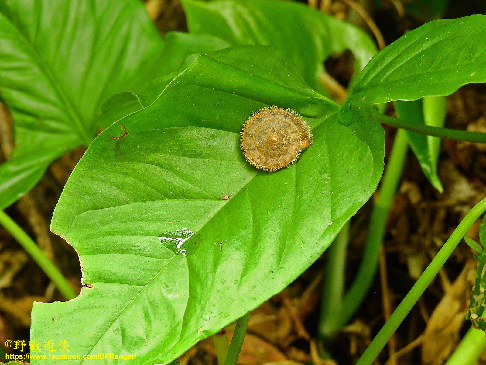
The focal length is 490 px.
The snail shell near [274, 137]: how wide?
The snail shell near [274, 137]: about 2.0 centimetres.
Give me the depth of the green plant stem near [374, 233].
Maybe 20.8 centimetres.
